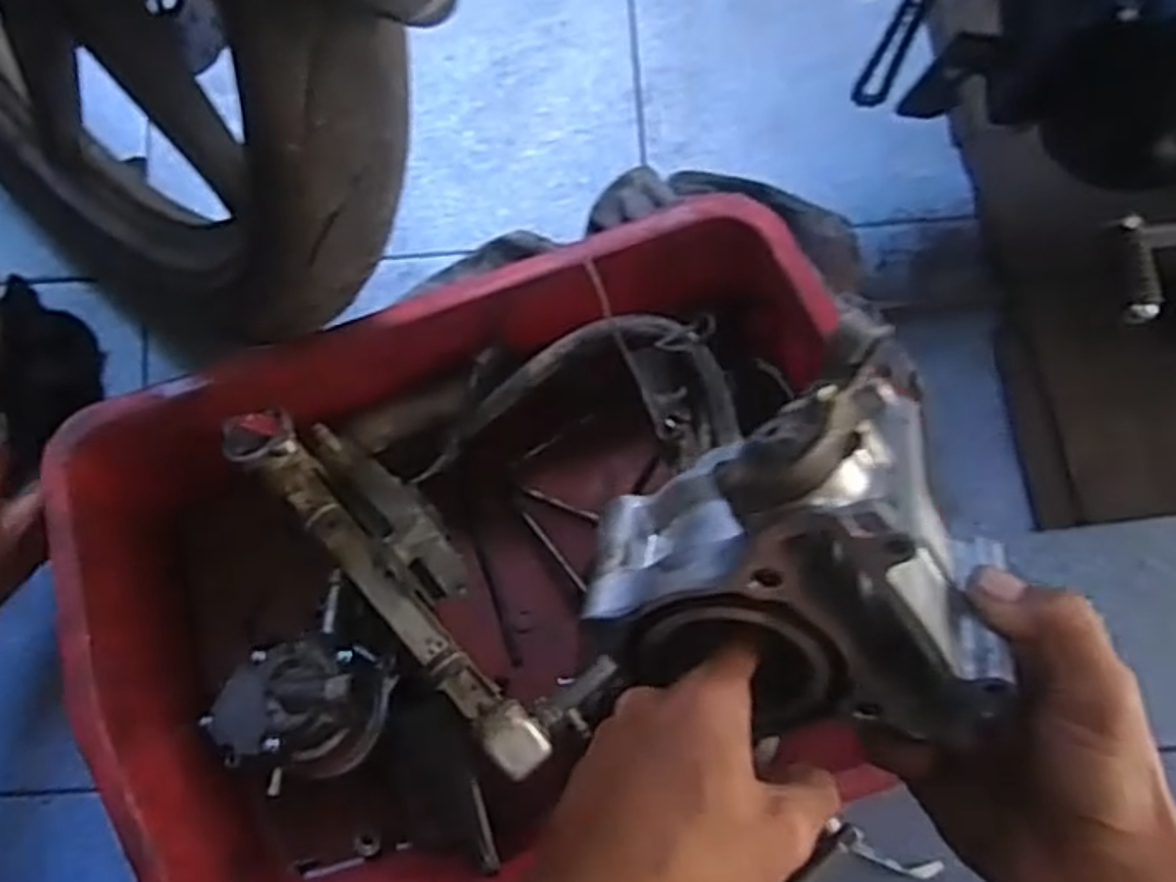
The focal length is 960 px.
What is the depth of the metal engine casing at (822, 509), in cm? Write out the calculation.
Edge pixels: (588, 638), (999, 638)
Physical size ≈ 14.6 cm
Apparent size = 999 - 588 = 411 px
Distance = focal length × physical size / apparent size = 960 × 14.6 / 411 = 34.1 cm
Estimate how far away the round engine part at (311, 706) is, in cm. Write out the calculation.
Edge pixels: (201, 722), (388, 722)
Physical size ≈ 12.6 cm
Apparent size = 388 - 201 = 187 px
Distance = focal length × physical size / apparent size = 960 × 12.6 / 187 = 64.7 cm
